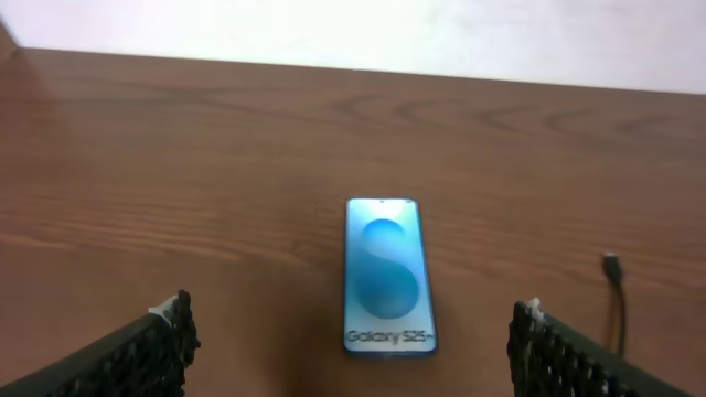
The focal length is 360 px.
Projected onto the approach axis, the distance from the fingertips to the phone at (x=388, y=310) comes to 15.4 cm.
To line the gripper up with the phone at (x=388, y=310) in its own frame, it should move 2.7 cm to the right and 14.1 cm down.
